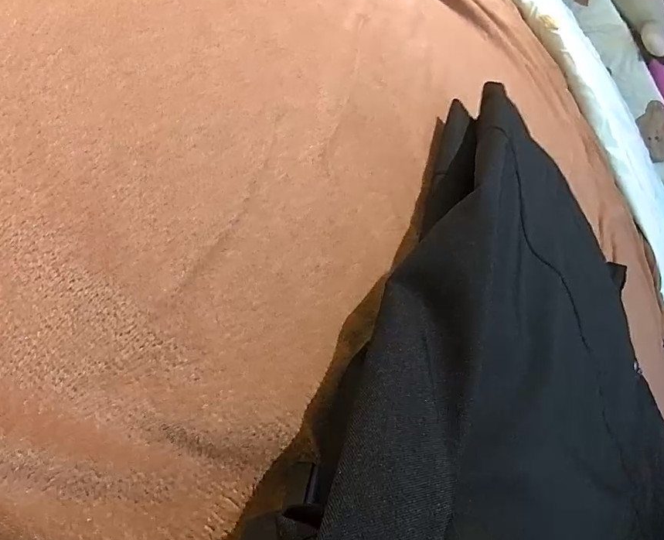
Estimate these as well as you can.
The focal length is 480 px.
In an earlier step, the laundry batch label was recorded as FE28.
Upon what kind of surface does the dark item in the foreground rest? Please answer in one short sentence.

It rests on a soft, orange-brown, plush-looking fabric.

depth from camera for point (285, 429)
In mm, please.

122 mm

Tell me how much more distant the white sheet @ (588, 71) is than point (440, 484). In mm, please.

642 mm

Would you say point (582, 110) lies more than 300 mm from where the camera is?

Yes

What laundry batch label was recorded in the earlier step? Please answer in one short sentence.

The recorded laundry batch label was FE28.

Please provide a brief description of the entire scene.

A black fabric item, apparently a garment, lies on a soft orange-brown cover. White fabric runs along the right-hand side, and what appear to be plush toys are partly visible near the upper right corner.

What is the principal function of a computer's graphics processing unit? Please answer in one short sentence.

A graphics processing unit performs many calculations in parallel, chiefly to render images.

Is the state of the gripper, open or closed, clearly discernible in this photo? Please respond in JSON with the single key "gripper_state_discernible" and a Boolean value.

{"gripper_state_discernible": false}

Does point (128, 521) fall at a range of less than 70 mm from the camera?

No

